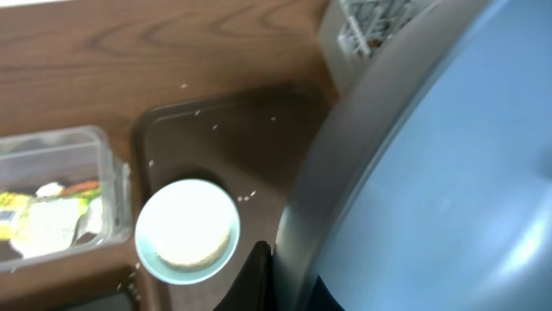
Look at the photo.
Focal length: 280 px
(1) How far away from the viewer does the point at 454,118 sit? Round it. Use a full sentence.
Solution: By my estimate, the point at 454,118 is 0.12 m from the camera.
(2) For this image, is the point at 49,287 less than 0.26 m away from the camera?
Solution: no
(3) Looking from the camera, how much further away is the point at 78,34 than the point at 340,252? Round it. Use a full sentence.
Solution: The additional distance from the camera to the point at 78,34, beyond the point at 340,252, is 0.34 m.
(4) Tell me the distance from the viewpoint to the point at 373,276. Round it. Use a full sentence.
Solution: The estimated depth of the point at 373,276 from the camera is 0.13 m.
